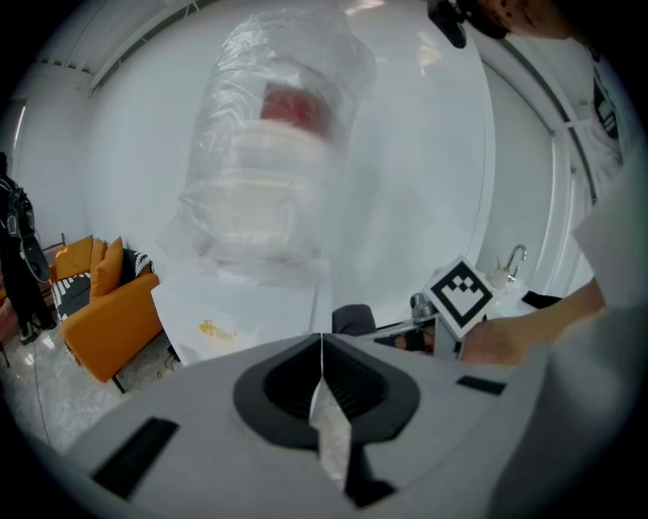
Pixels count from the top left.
Give me the range from the camera to the spot at pixel column 328, row 244. Answer: 23.2 in.
does the spot at pixel column 278, row 147 sit further than 10 in away from the lens
Return a boolean. Answer: false
Between the spot at pixel column 328, row 244 and the spot at pixel column 276, row 334, how far is it? Answer: Looks like 17.8 in.
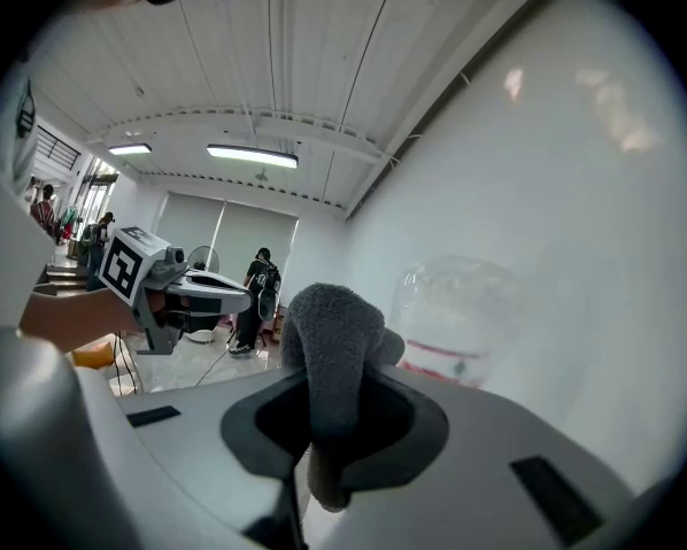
Give me the range from the camera to the cloth at column 329, row 369. Answer: 2.8 in.
does the spot at pixel column 422, row 342 sit further than 17 in away from the lens
Return a boolean. Answer: false
Between the cloth at column 329, row 369 and the spot at pixel column 355, row 338, how far is it? Answer: Looks like 0.7 in.
